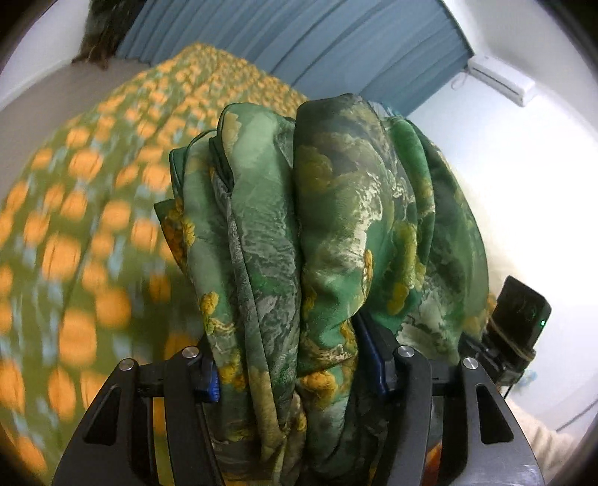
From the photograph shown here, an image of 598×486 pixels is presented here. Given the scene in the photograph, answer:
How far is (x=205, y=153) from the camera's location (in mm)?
92

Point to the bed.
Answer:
(75, 232)

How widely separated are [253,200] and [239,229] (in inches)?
0.46

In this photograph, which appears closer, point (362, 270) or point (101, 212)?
point (362, 270)

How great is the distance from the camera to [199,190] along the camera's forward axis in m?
0.09

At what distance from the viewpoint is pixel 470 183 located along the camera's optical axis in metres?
1.45

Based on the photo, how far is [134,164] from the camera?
268 mm

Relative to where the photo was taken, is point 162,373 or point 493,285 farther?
point 493,285

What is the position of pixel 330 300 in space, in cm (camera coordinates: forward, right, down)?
(7.4, 1.1, 1.7)

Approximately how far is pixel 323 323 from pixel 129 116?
18.56 inches

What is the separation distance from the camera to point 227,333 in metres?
0.07

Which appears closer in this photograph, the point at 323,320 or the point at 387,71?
the point at 323,320

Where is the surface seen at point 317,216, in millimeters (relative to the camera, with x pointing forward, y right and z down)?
(80, 7, -11)

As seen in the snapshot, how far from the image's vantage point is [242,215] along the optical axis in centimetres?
7.6

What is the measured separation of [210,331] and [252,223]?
0.04 meters

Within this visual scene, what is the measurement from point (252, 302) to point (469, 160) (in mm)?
2306

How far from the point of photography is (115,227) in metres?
0.21

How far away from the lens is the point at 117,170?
24.3 centimetres
